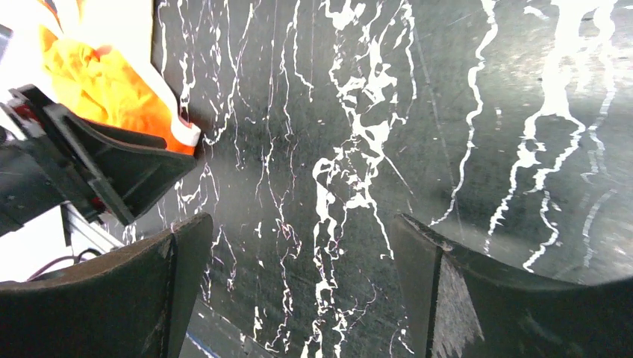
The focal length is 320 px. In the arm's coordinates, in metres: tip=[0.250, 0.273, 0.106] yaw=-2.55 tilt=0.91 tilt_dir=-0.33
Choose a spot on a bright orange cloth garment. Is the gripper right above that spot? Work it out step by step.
Bright orange cloth garment: pixel (99, 87)
Going straight down, the gripper lands at: (388, 186)
Gap right in the picture ≈ -0.354 m
Gap up in the picture ≈ 0.086 m
Picture right, in the arm's axes = (cos(yaw), sin(yaw)) = (cos(-2.55), sin(-2.55)) = (-0.830, -0.558)
Picture up, in the arm's axes = (-sin(yaw), cos(yaw)) = (0.558, -0.830)
Move = gap right × picture right + gap up × picture up = -0.354 × (-0.830, -0.558) + 0.086 × (0.558, -0.830) = (0.342, 0.126) m
Target = tip + move = (0.250, 0.273) + (0.342, 0.126) = (0.592, 0.399) m
Distance to move = √(0.342² + 0.126²) = 0.364 m
Lined up (within 0.02 m)? 0.364 ≥ 0.02, so no
